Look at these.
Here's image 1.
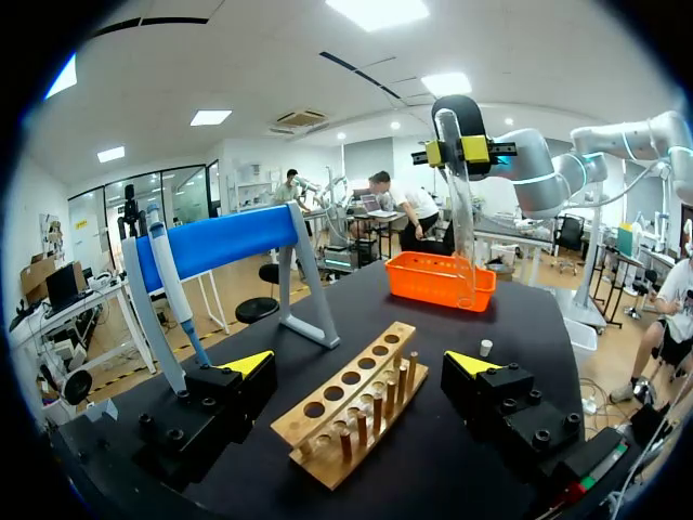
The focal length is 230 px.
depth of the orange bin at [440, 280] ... 0.53 meters.
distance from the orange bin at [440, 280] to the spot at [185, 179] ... 6.10 meters.
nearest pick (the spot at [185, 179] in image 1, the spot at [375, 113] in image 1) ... The spot at [375, 113] in image 1.
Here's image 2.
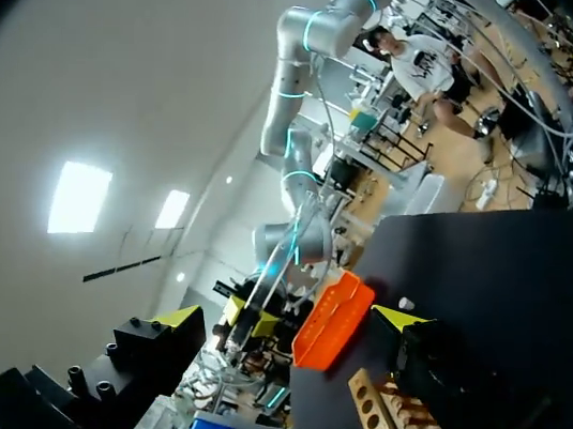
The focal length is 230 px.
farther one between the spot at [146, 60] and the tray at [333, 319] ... The spot at [146, 60].
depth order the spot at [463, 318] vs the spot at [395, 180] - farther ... The spot at [395, 180].
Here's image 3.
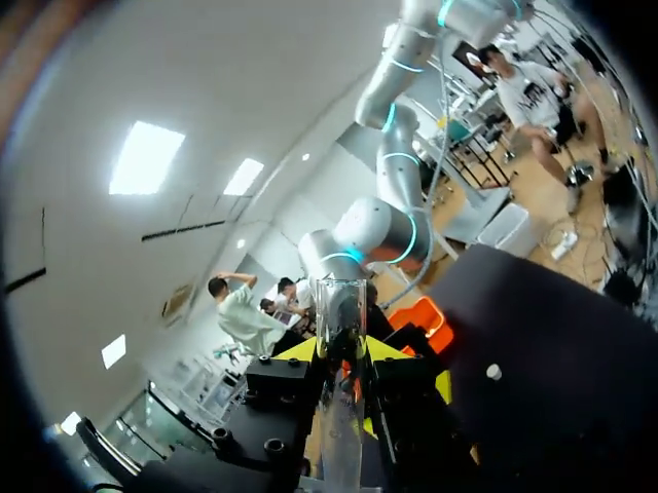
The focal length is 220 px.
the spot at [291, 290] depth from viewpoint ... 2.39 meters.
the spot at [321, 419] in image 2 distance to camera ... 0.36 meters.
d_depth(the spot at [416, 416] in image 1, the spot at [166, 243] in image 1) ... 0.07 meters.
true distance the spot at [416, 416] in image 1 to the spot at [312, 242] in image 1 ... 4.78 meters.
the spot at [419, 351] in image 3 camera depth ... 0.23 meters.
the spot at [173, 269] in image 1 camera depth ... 0.20 meters.
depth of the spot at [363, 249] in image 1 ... 3.08 meters.
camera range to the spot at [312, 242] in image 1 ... 4.85 meters.
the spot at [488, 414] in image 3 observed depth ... 0.21 meters.
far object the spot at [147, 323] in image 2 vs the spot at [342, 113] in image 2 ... The spot at [342, 113] in image 2.
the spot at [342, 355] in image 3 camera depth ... 0.10 meters.
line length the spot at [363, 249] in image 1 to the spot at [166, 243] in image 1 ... 2.92 meters.
